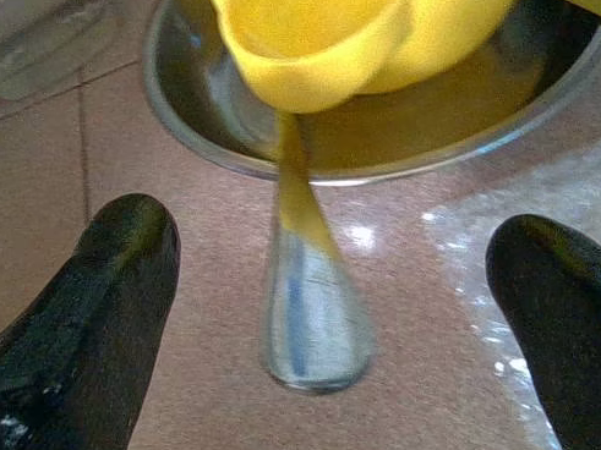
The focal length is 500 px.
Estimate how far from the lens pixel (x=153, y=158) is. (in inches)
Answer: Approximately 7.6 in.
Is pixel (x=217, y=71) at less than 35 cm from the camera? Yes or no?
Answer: yes
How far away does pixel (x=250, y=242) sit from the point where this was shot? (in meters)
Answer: Depth: 0.164 m.
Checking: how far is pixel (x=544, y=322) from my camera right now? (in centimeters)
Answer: Close to 8.3 cm.
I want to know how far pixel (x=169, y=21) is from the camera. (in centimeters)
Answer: Around 19.1 cm.
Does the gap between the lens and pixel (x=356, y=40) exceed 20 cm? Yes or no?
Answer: no
